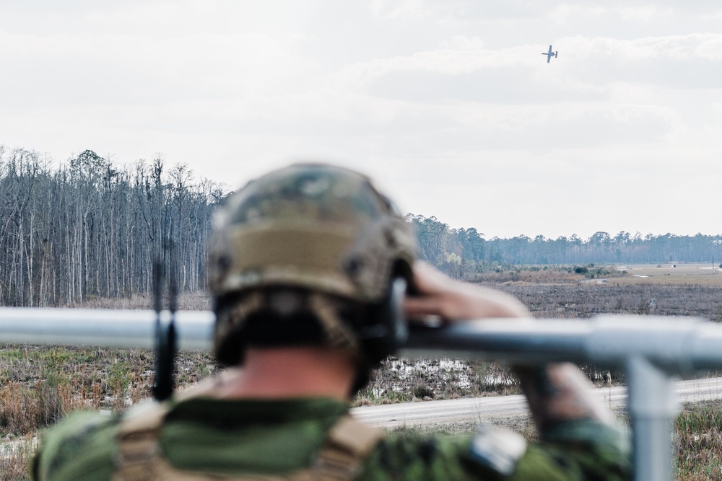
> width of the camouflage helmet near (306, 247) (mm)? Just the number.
231
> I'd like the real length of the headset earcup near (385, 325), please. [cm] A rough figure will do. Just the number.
11
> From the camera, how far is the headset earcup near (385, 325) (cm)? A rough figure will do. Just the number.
143
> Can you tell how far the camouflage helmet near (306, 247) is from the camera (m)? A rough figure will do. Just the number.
1.40
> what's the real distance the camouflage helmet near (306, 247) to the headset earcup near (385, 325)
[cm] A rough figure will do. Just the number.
13
